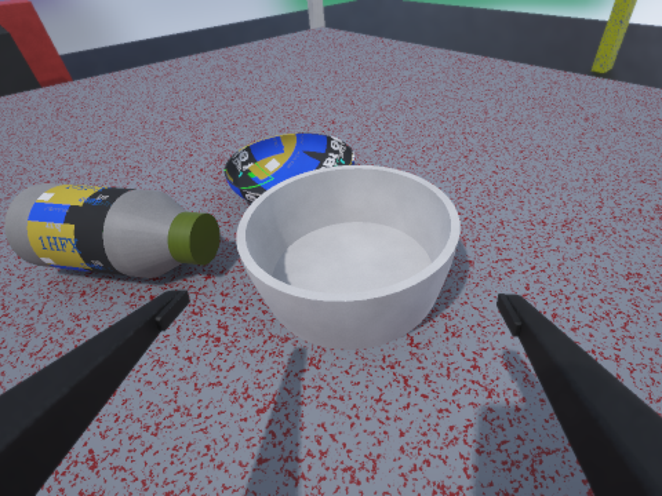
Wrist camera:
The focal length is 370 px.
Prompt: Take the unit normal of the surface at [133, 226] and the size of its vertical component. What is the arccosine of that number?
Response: About 49 deg

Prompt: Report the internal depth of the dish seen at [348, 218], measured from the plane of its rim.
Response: About 3.8 cm

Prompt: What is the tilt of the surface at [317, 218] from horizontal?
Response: About 79 deg

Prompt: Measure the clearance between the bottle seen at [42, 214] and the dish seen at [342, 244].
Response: About 2.8 cm

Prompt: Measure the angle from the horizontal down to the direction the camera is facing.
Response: About 40 deg

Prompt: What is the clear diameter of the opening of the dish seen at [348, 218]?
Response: About 10.5 cm

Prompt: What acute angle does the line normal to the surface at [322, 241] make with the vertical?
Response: About 0 deg

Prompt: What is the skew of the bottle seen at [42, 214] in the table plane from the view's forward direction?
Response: About 71 deg

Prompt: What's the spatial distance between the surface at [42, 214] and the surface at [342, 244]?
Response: About 16.6 cm

